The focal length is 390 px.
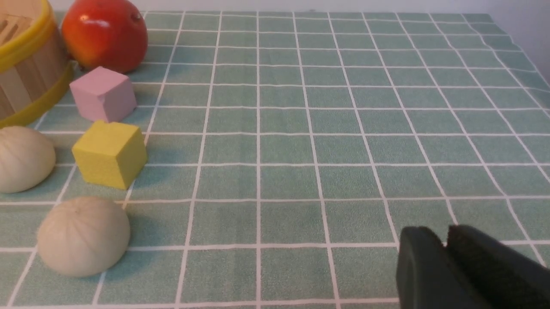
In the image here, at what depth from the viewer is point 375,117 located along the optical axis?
1.202 ft

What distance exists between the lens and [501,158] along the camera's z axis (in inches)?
13.06

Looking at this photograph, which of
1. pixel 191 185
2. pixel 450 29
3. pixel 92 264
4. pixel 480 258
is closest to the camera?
pixel 480 258

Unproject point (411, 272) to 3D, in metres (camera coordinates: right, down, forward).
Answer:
(0.029, 0.025, 0.089)

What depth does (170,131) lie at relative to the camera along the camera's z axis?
346mm

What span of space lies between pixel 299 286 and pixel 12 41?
0.288 m

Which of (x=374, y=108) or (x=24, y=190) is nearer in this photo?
(x=24, y=190)

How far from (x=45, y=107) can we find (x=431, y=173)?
1.114 ft

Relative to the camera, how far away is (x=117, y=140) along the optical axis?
27.8 centimetres

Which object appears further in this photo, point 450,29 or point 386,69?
point 450,29

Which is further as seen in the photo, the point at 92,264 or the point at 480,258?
the point at 92,264

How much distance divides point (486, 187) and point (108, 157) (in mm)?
283

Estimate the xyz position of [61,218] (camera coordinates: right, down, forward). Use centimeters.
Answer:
(-12.6, 3.2, 22.4)

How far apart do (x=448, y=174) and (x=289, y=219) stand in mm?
138

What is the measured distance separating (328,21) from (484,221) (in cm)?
32.5

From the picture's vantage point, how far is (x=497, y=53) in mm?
457

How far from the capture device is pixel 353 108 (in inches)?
14.77

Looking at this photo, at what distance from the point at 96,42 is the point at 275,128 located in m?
0.178

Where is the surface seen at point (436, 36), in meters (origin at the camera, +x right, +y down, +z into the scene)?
(0.188, -0.153, 0.479)

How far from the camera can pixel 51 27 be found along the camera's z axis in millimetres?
346

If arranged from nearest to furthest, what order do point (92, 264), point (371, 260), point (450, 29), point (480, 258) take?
point (480, 258) < point (92, 264) < point (371, 260) < point (450, 29)

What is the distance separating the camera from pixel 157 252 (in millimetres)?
258

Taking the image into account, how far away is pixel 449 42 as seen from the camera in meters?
0.470
